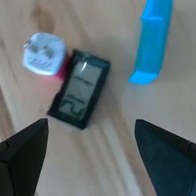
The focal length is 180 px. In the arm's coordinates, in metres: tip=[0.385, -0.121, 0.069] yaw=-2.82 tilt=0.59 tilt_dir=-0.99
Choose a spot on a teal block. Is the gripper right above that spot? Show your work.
Teal block: pixel (151, 40)
Where the gripper would land: (98, 132)
Error right in the picture ≈ 0.042 m
Error up in the picture ≈ 0.063 m
Picture right, in the arm's axes = (cos(yaw), sin(yaw)) = (cos(-2.82), sin(-2.82)) = (-0.949, -0.316)
Picture up, in the arm's axes = (-sin(yaw), cos(yaw)) = (0.316, -0.949)
Move = error right × picture right + error up × picture up = 0.042 × (-0.949, -0.316) + 0.063 × (0.316, -0.949) = (-0.020, -0.073) m
Goal = tip + move = (0.385, -0.121) + (-0.020, -0.073) = (0.365, -0.194) m
Length of the move = √((-0.020)² + (-0.073)²) = 0.076 m
Lined up (within 0.02 m)? 0.076 ≥ 0.02, so no
